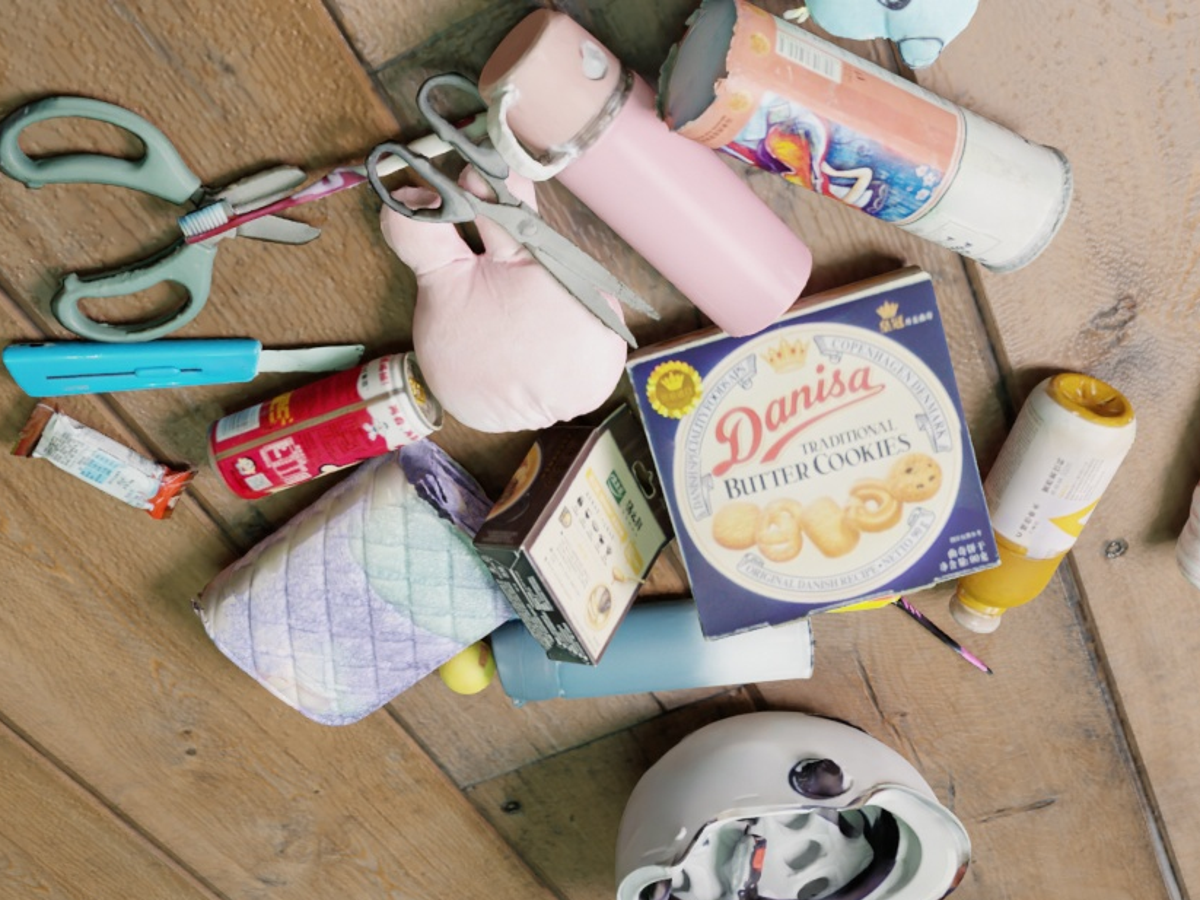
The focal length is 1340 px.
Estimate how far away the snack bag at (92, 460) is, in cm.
82.0
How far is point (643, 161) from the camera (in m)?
0.659
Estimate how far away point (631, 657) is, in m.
0.897
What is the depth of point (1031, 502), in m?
0.837
